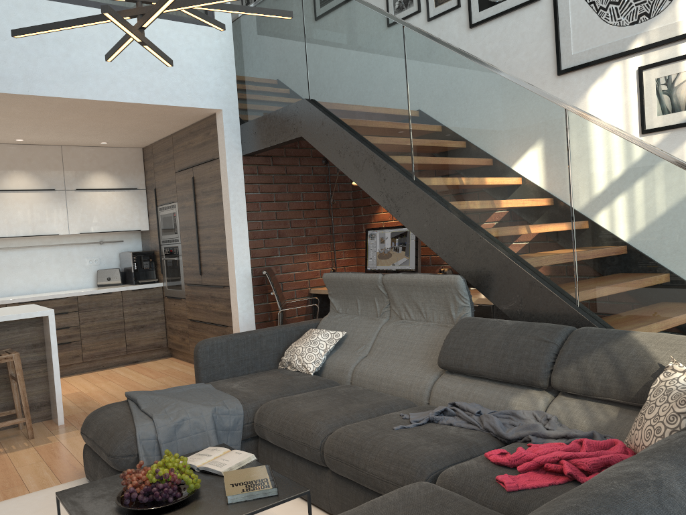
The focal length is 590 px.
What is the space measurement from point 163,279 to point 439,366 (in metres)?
4.43

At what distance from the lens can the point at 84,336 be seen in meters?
6.17

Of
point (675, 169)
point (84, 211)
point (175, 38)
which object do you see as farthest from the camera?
point (84, 211)

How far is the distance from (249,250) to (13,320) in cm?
192

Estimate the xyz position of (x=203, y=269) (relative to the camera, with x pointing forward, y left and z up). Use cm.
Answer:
(575, 135, -11)

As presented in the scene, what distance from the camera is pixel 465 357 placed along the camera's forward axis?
113 inches

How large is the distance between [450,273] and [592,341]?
7.88 ft

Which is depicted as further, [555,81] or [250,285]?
[250,285]

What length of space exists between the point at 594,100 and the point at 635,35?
437 millimetres

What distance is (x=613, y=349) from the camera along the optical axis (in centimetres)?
236

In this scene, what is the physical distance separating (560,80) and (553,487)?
304 centimetres

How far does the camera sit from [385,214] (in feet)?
18.4

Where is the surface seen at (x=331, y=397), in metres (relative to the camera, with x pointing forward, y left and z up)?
(3.06, 0.06, -0.72)

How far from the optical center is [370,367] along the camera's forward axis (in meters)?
3.42

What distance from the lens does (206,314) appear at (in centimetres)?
577

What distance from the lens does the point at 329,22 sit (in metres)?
4.18

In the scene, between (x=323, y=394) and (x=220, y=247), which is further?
(x=220, y=247)

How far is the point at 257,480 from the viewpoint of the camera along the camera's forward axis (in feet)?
7.09

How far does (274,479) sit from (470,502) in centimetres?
73

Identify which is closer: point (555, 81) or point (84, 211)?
point (555, 81)

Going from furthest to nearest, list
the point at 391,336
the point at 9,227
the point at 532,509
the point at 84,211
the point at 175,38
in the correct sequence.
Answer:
1. the point at 84,211
2. the point at 9,227
3. the point at 175,38
4. the point at 391,336
5. the point at 532,509

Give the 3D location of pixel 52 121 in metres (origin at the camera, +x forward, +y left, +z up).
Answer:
(5.14, 2.51, 1.18)

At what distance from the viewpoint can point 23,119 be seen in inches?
196
